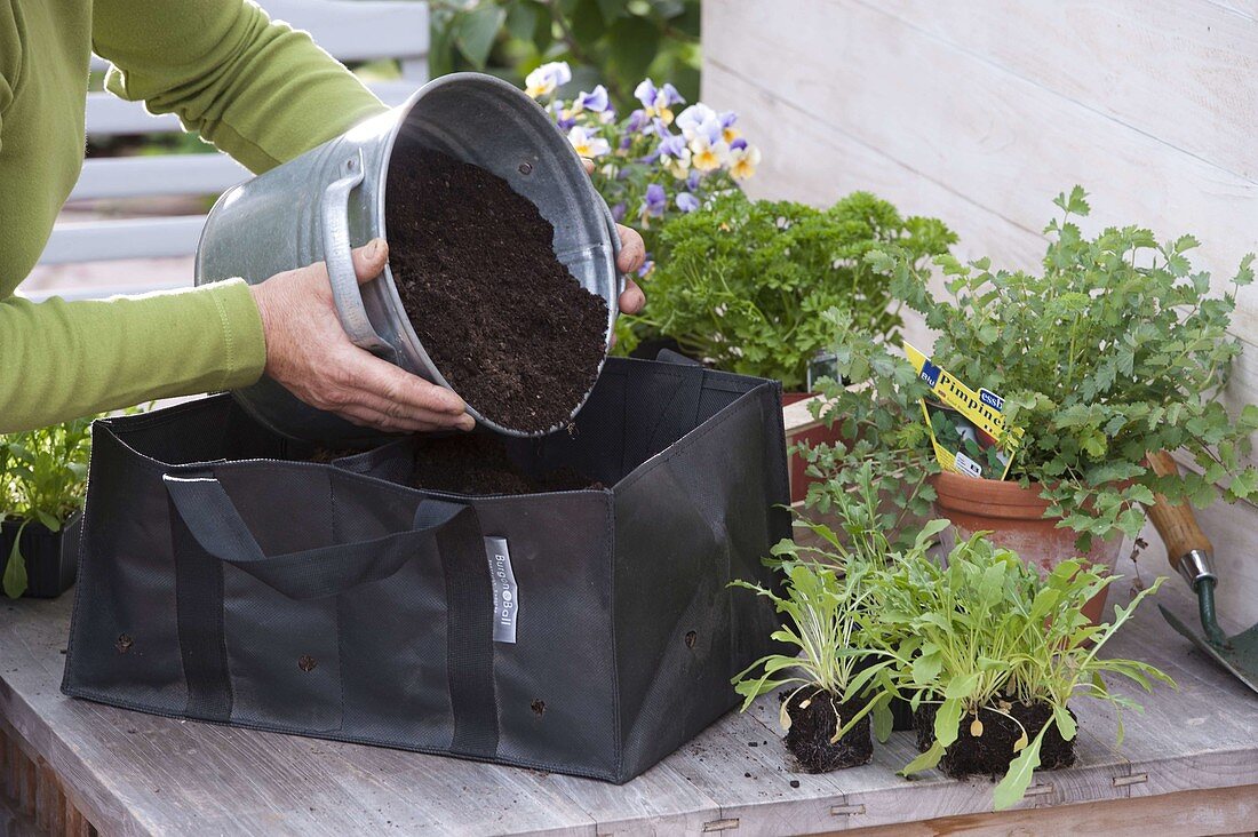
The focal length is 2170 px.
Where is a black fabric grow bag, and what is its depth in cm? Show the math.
Location: (424, 590)
Opposite edges: (77, 596), (762, 565)
Span in pixels = sqrt((762 - 77)**2 + (596 - 565)**2) = 686 px
Real span ~ 51.5 cm
Depth = focal length * real span / span in pixels = 2170 * 51.5 / 686 = 162.9 cm
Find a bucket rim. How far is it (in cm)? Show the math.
Location: (589, 192)
Opposite edges: (461, 72), (541, 435)
Span in pixels = sqrt((541 - 461)**2 + (435 - 72)**2) = 372 px
Real span ~ 29.1 cm
Depth = focal length * real span / span in pixels = 2170 * 29.1 / 372 = 169.8 cm
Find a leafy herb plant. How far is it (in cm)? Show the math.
Location: (778, 279)
Opposite edges: (631, 320), (954, 239)
Span in pixels = sqrt((954 - 631)**2 + (320 - 239)**2) = 333 px
Real span ~ 32.3 cm
Depth = focal length * real span / span in pixels = 2170 * 32.3 / 333 = 210.5 cm
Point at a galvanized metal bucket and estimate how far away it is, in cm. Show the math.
Location: (355, 216)
Opposite edges: (197, 281), (570, 149)
Span in pixels = sqrt((570 - 197)**2 + (281 - 149)**2) = 396 px
Real span ~ 31.7 cm
Depth = focal length * real span / span in pixels = 2170 * 31.7 / 396 = 173.7 cm
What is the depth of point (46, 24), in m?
1.65
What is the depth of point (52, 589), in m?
1.90
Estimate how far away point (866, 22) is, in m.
2.35
